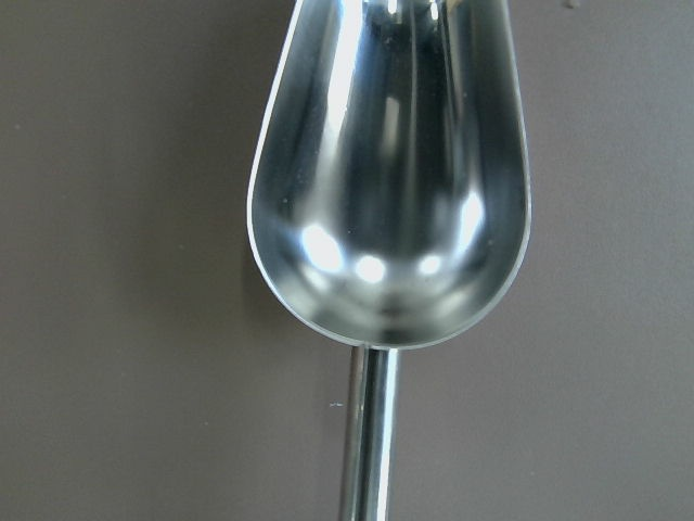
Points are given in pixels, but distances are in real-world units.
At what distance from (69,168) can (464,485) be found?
0.23m

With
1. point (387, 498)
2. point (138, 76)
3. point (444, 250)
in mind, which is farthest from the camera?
point (387, 498)

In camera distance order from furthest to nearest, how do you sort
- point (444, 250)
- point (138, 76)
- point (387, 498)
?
1. point (387, 498)
2. point (138, 76)
3. point (444, 250)

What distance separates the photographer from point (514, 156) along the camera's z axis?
18.7 centimetres

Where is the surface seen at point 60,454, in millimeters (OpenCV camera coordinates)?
(-138, 94, 240)

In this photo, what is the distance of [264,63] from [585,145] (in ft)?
0.46

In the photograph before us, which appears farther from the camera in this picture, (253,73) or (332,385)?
(332,385)

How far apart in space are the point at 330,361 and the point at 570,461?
12.4cm

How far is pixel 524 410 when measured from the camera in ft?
0.77

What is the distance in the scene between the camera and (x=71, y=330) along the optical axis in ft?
0.76

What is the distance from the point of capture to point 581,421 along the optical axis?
0.769 ft

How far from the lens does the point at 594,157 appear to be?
216 millimetres

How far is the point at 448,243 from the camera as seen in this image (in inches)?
7.58

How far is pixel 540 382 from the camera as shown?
9.12 inches

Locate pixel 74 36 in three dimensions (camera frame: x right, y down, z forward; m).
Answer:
(-0.116, -0.094, 0.211)

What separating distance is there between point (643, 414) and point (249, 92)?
23.1 cm

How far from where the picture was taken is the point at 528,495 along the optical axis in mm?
241

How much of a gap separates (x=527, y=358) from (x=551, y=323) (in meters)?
0.02

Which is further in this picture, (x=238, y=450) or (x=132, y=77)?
(x=238, y=450)

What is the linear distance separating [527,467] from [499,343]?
0.06 meters

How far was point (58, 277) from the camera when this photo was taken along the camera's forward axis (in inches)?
8.92

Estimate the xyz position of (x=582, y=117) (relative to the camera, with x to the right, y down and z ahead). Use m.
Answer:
(0.100, -0.060, 0.213)

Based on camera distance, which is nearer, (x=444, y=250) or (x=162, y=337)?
(x=444, y=250)
